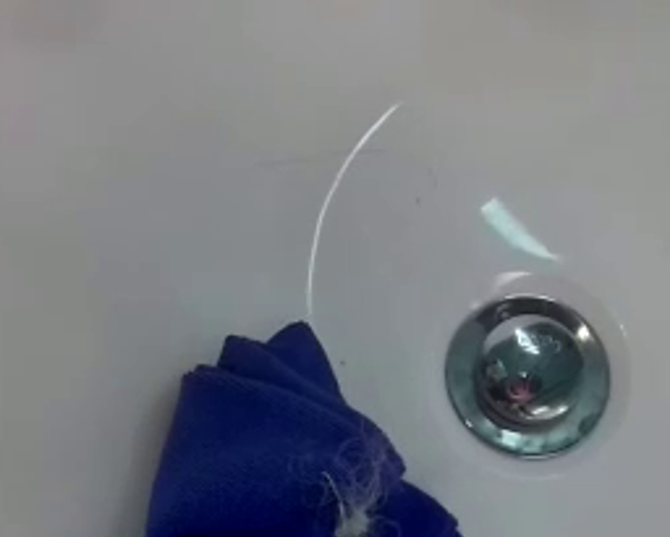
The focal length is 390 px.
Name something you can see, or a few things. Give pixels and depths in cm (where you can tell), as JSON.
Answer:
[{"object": "chrome drain", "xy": [524, 375], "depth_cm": 17.2}, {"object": "blue cloth", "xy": [289, 459]}]

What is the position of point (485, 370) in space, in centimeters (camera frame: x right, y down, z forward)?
(6.6, 4.1, 17.6)

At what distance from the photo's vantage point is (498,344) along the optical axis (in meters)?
0.181

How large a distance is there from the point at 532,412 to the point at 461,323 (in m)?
0.048

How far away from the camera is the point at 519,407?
16.5cm

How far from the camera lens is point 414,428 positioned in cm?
17.0

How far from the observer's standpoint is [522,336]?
0.593 feet

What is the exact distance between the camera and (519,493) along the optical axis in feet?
0.478

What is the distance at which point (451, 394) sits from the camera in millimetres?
174

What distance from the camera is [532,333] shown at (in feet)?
0.590

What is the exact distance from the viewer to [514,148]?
0.750ft

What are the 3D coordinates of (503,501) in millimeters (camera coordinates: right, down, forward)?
(72, 85, 145)
